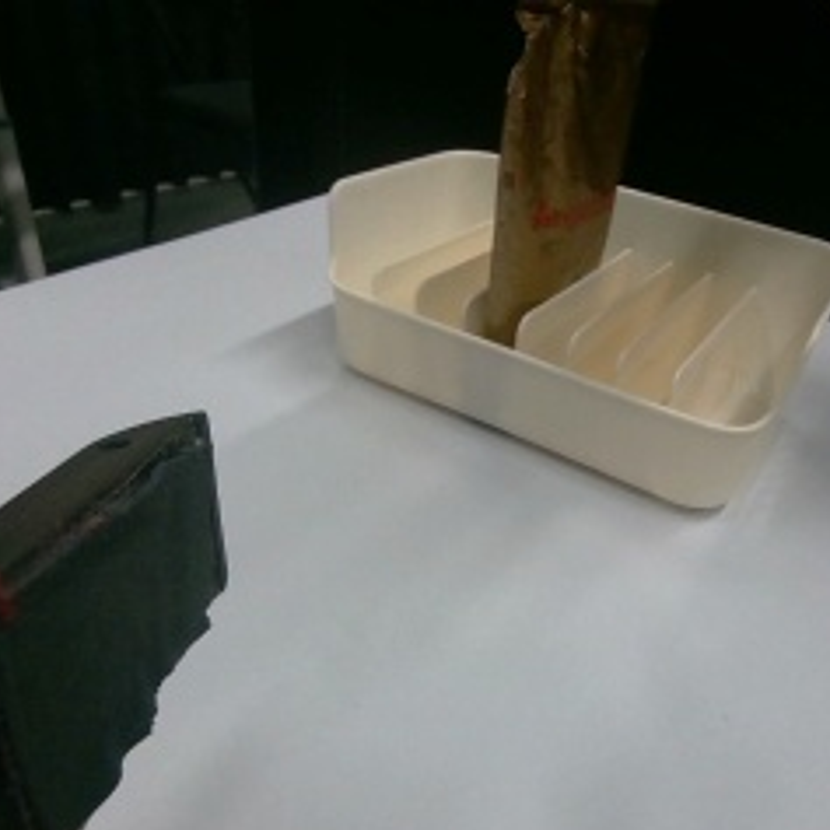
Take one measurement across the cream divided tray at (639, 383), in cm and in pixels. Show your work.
Real size ~ 24.8 cm
Edges: (329, 197), (788, 388)
Apparent size = sqrt((788 - 329)**2 + (388 - 197)**2) = 497 px
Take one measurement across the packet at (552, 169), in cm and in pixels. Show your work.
Real size ~ 5.0 cm
Edges: (502, 164), (617, 177)
Apparent size = sqrt((617 - 502)**2 + (177 - 164)**2) = 116 px
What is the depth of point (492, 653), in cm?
25.5
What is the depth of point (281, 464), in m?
0.327
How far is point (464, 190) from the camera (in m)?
0.450
